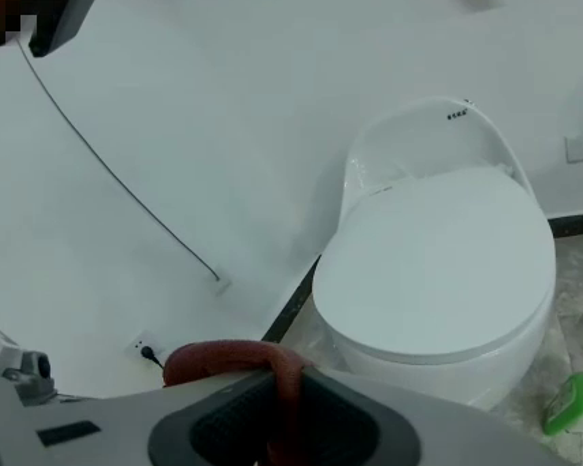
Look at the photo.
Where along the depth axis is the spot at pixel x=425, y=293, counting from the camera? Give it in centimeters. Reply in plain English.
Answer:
Close to 18.3 cm.
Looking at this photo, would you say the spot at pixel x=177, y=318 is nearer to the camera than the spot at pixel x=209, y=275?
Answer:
Yes
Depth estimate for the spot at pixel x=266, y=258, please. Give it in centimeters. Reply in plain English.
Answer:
Roughly 91.3 cm.
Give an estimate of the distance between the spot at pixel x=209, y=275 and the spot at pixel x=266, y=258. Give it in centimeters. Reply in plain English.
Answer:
roughly 28.6 cm
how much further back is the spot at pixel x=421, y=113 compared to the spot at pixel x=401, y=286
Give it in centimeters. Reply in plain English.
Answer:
About 21.3 cm.
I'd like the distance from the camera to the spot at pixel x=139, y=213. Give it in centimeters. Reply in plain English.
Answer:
Looks like 57.2 cm.
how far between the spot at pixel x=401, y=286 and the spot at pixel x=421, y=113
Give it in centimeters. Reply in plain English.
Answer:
That's roughly 45.2 cm.
